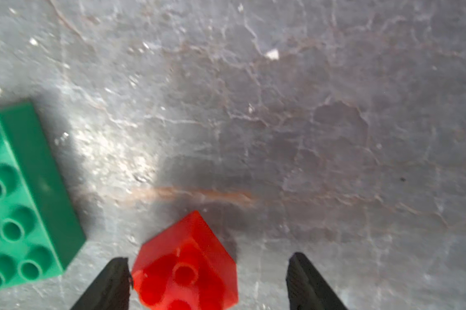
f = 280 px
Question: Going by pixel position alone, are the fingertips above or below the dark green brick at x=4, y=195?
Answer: Below

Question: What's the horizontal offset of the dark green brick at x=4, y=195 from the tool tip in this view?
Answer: 2.8 inches left

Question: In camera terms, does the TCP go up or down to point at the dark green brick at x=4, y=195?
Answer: Up

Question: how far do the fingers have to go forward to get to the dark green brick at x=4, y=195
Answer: 0.5 inches

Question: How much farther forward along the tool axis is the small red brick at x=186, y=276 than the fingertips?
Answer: 0.2 inches

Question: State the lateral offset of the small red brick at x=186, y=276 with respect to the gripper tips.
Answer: 0.3 inches left

